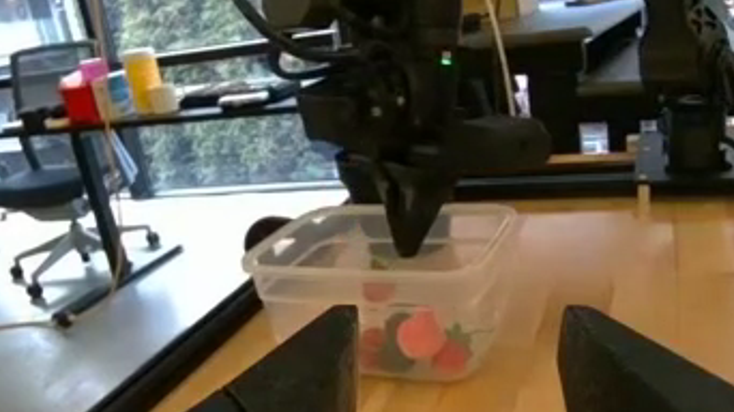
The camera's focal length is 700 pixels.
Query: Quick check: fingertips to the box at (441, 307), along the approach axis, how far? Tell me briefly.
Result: About 28.2cm.
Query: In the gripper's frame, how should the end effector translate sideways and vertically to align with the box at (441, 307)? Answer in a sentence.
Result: You'd move 1.3cm to the right and 14.0cm down.
